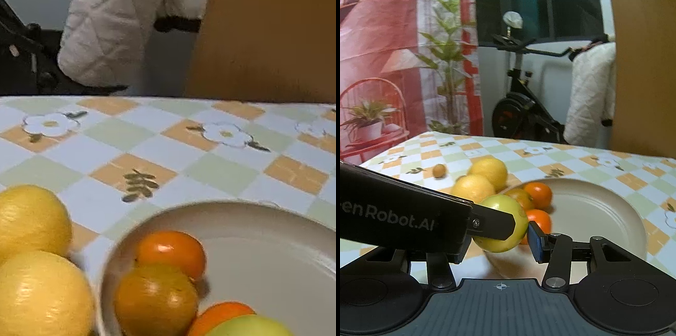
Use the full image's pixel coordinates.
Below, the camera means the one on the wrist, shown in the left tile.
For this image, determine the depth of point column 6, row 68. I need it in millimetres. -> 1138
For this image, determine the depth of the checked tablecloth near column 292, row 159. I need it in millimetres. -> 463
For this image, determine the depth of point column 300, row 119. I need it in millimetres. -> 571
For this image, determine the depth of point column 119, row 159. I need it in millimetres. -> 407
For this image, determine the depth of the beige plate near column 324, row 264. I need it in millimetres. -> 304
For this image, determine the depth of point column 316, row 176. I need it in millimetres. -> 444
